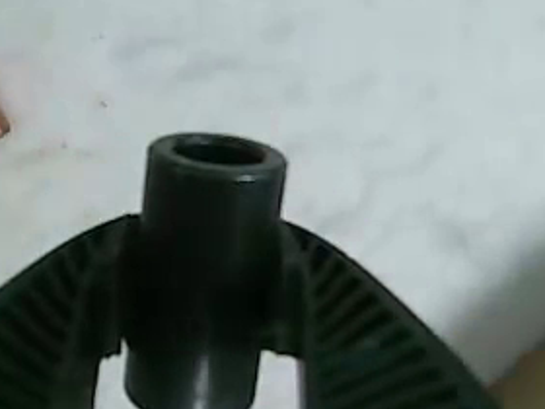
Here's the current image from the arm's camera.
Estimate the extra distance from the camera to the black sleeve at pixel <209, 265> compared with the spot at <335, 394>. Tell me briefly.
The black sleeve at pixel <209, 265> sits 2.5 centimetres further back.
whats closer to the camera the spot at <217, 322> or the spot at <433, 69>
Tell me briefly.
The spot at <217, 322> is the nearer one.
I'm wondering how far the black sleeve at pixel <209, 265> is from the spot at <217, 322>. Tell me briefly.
Approximately 0.8 centimetres.
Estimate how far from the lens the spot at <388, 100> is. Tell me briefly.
That's 26.5 centimetres.
